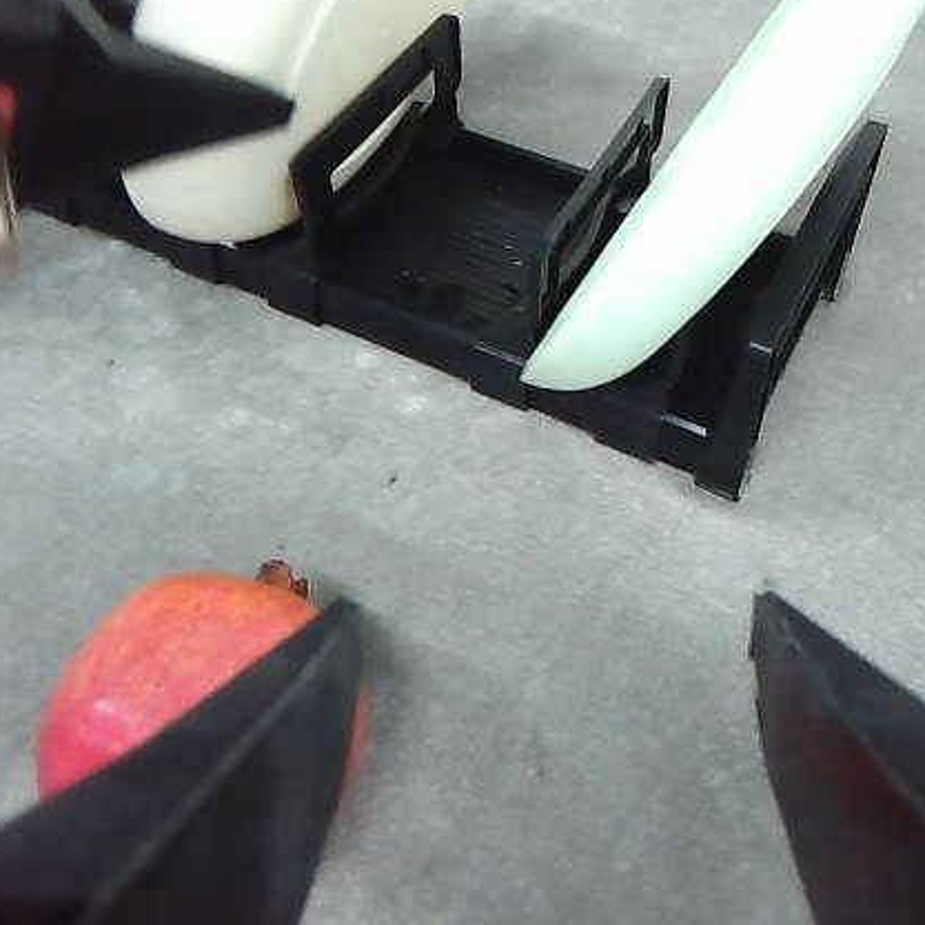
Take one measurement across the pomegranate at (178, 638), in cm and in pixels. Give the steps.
Real size ≈ 7.6 cm
Endpoints: (38, 739), (283, 563)
Size in the image = √((283 - 38)² + (739 - 563)²) = 302 px
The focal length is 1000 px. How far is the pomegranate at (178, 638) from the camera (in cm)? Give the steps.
Distance = focal length · real size / size in the image = 1000 · 7.6 / 302 = 25.2 cm
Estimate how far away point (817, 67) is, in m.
0.224
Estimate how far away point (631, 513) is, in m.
0.342
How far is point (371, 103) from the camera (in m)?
0.361
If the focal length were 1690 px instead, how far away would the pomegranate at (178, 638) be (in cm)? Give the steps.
Distance = focal length · real size / size in the image = 1690 · 7.6 / 302 = 42.5 cm
